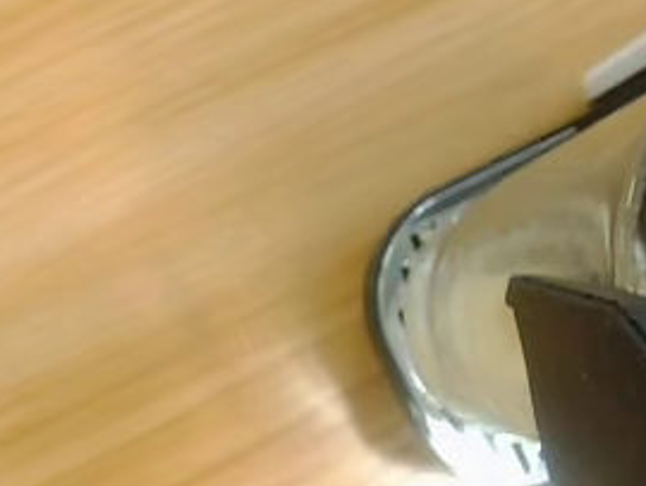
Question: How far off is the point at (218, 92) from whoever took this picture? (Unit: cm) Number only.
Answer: 20.5

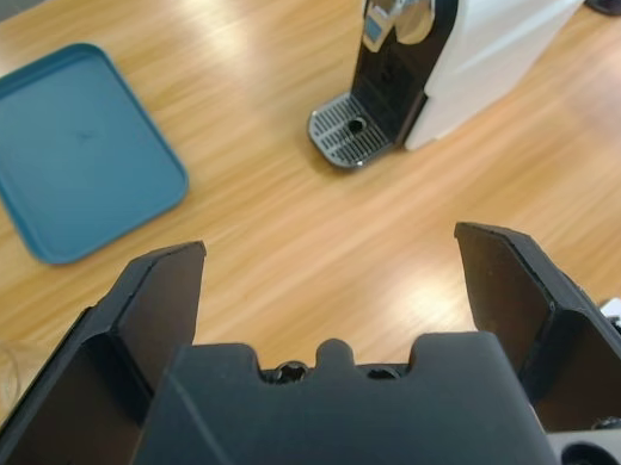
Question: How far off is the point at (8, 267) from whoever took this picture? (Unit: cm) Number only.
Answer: 36.7

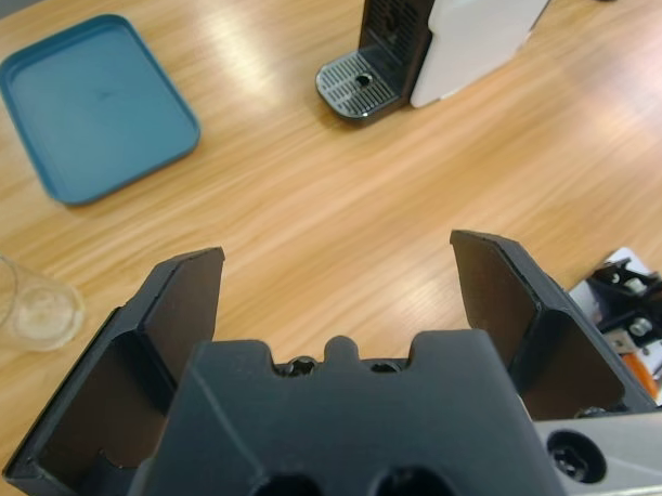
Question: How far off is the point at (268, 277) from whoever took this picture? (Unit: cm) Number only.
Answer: 32.8

